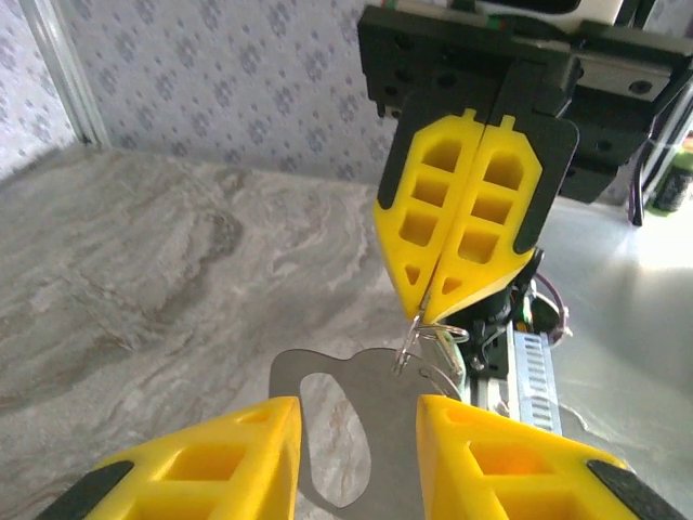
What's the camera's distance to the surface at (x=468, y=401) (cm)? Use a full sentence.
The camera sees the surface at (x=468, y=401) at a depth of 43.3 centimeters.
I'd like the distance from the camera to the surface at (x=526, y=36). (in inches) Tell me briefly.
The depth of the surface at (x=526, y=36) is 5.3 inches.
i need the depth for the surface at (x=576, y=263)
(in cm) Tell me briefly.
The surface at (x=576, y=263) is at a depth of 59.7 centimeters.
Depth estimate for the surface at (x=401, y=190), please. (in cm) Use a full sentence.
The surface at (x=401, y=190) lies at roughly 13.2 centimeters from the camera.
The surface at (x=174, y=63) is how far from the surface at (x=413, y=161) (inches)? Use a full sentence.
The segment joining the surface at (x=413, y=161) and the surface at (x=174, y=63) has a length of 30.3 inches.
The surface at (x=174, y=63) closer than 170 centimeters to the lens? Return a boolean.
True
